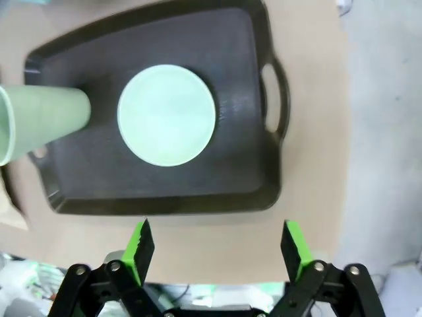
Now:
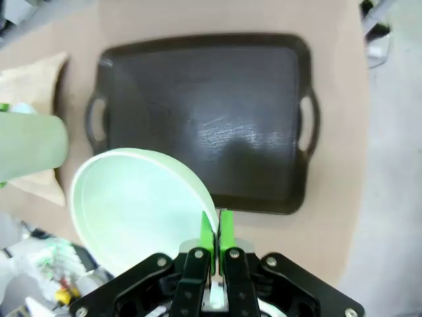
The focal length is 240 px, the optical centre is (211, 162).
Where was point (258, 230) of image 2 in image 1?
[233, 227]
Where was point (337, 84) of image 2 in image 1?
[306, 43]
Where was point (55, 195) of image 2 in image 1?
[20, 221]
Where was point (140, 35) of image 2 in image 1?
[62, 26]
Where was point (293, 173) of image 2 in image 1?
[264, 159]
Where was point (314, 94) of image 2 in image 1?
[276, 59]
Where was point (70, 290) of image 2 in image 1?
hidden
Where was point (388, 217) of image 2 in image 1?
[371, 169]
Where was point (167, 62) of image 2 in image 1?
[94, 50]
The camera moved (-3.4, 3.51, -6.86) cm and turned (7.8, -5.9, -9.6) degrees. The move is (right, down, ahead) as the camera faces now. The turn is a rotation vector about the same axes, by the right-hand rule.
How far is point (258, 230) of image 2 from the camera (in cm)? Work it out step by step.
Same point in image 1: (233, 227)
Lens distortion: small
With the camera's turn undone = (233, 227) rotated by (-7.8, 5.9, 9.6) degrees = (245, 270)
Disparity in y = 270 - 230 = 40 px
Pixels from centre = 270 - 162 = 108 px
Depth = (focal length · move down - pixels from centre · move ahead) / disparity = (240 · 3.51 - 108 · (-6.86)) / 40 = (842.4 - (-740.88)) / 40 = 1583.28 / 40 = 39.6 cm
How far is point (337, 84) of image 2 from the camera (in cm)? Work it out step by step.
Same point in image 1: (306, 43)
Lens distortion: too large to triangulate
Estimated depth ≈ 34.4 cm
